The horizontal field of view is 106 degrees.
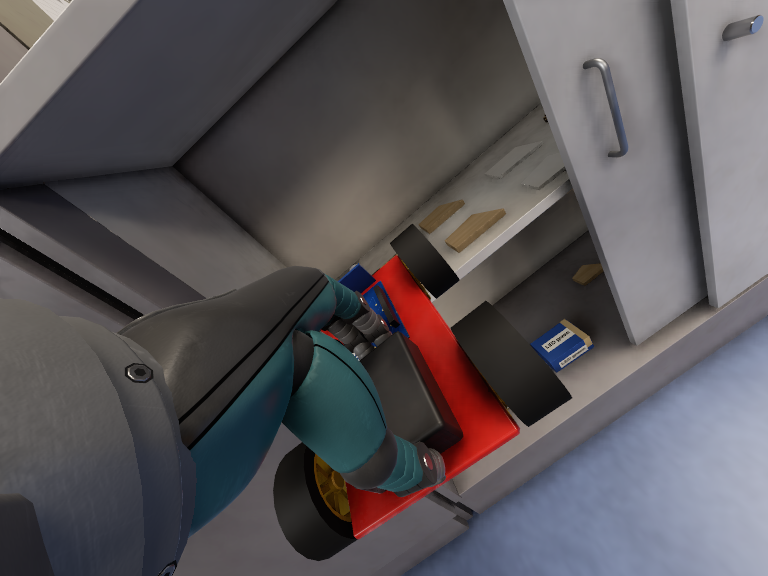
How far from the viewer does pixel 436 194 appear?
2.331 ft

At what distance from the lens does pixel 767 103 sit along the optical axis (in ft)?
1.25

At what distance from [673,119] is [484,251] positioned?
0.30 metres

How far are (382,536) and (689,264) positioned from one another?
0.79 meters

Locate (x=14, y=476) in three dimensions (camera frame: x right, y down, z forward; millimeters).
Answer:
(-36, 18, 28)

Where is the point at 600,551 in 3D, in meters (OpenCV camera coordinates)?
(0.398, 0.485, 0.531)

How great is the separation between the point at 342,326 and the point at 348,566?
2.314ft

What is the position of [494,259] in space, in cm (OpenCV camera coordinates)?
(32.3, -8.3, 84.4)

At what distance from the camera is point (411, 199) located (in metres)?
0.71

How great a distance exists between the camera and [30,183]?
281 mm

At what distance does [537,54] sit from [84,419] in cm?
44.5

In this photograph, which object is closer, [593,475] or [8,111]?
[8,111]

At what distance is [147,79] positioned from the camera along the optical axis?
0.948 feet

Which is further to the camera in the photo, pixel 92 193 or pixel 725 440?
pixel 725 440

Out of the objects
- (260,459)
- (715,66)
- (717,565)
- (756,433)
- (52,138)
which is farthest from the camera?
(756,433)

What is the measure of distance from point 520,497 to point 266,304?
32.21 inches

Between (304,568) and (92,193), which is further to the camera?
(304,568)

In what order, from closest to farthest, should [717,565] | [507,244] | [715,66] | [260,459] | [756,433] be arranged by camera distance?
[260,459] < [715,66] < [717,565] < [756,433] < [507,244]

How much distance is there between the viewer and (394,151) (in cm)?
65.7

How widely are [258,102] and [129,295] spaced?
0.46 metres

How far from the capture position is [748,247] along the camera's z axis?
0.49 meters

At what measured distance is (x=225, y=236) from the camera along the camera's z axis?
553mm

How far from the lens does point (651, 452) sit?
0.57m
